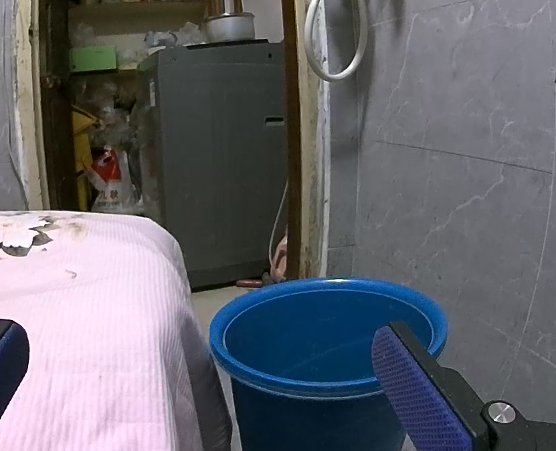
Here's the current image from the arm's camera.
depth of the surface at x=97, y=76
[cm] 181.7 cm
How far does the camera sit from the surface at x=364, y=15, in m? 0.883 m
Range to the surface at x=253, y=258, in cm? 150.2 cm
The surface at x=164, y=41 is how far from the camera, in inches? 80.9 in
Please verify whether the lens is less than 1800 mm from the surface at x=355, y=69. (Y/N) Y
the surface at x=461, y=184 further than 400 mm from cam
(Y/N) Y
